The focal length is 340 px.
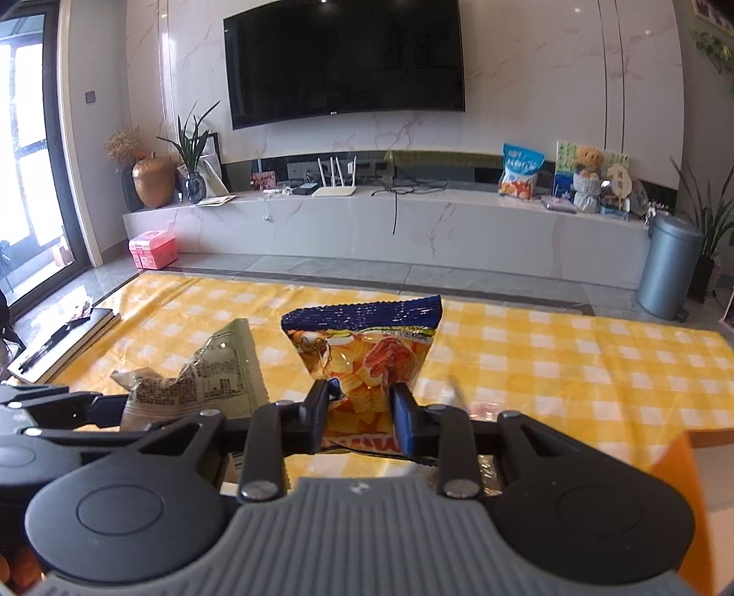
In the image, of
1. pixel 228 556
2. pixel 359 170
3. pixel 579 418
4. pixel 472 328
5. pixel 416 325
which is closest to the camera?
pixel 228 556

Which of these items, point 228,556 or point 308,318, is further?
point 308,318

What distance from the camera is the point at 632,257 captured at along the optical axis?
1159 millimetres

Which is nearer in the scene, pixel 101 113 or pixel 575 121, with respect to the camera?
pixel 575 121

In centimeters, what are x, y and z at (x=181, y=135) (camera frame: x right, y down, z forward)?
(-106.5, -103.0, 164.8)

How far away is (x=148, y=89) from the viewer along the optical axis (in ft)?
5.530

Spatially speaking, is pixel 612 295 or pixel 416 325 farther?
pixel 612 295

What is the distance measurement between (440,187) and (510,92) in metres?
0.588

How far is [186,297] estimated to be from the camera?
1.777 ft

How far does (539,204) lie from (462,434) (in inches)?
59.49

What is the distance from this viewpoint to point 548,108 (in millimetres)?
1186

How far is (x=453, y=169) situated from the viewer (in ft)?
4.987

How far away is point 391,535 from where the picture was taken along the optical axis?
4.4 centimetres

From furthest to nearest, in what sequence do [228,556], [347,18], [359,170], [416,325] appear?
[359,170], [347,18], [416,325], [228,556]

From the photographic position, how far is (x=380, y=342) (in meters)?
0.141

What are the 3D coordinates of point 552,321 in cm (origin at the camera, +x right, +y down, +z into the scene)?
(25.7, 1.7, 41.5)

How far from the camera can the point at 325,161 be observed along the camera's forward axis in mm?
1633

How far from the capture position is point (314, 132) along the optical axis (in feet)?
5.232

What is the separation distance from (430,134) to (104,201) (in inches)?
88.84

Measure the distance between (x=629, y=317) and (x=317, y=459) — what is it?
135.3 cm

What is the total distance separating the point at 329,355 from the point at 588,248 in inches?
58.78

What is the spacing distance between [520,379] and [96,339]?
0.609 metres

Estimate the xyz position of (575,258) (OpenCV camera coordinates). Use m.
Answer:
(0.923, -0.216, 1.272)
